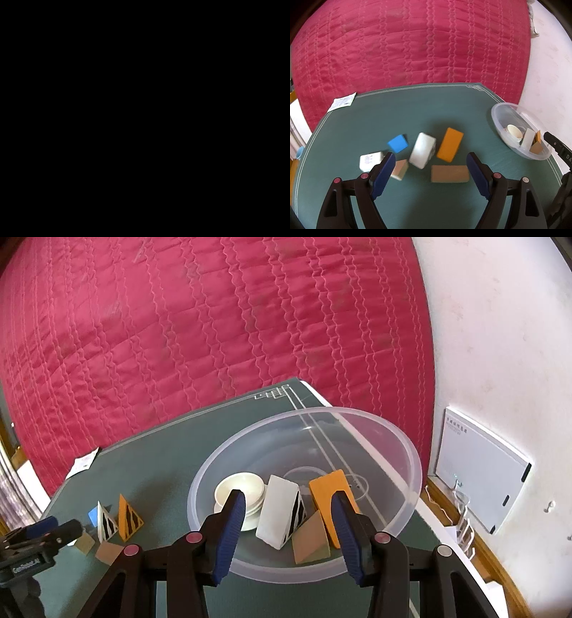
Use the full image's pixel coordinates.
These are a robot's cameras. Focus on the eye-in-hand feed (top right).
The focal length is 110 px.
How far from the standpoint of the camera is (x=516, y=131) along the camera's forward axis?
208 mm

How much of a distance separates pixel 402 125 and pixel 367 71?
33.9 cm

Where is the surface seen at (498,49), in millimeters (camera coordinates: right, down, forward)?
(375, -418, 419)

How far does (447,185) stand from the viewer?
153 millimetres

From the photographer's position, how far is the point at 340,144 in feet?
0.659

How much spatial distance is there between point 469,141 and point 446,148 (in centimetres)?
6.6

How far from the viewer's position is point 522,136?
193 millimetres

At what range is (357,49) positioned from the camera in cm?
30.4

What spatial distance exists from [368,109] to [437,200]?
331 mm

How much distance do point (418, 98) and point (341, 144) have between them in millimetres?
285

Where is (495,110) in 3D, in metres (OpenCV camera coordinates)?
(0.172, -0.036, 0.259)

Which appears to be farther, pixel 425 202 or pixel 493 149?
pixel 493 149

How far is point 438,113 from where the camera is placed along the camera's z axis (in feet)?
0.982

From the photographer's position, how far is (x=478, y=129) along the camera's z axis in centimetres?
25.5

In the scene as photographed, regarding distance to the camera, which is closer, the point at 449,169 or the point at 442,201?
the point at 442,201

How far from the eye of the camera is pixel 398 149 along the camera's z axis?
201 millimetres

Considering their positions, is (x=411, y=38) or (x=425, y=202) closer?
(x=425, y=202)
